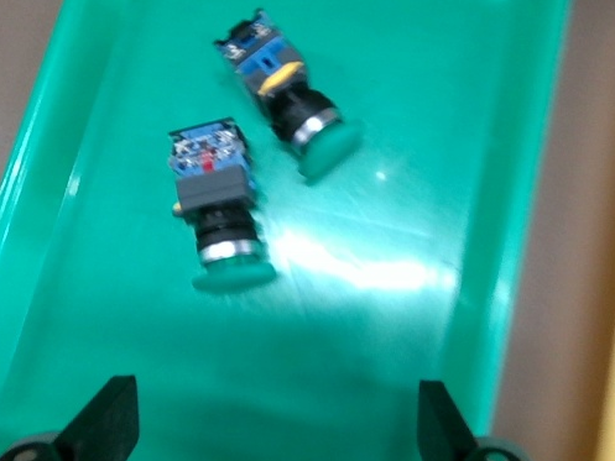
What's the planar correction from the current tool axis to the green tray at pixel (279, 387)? left: 6 millimetres; down: 32 millimetres
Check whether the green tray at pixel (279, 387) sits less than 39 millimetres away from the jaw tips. no
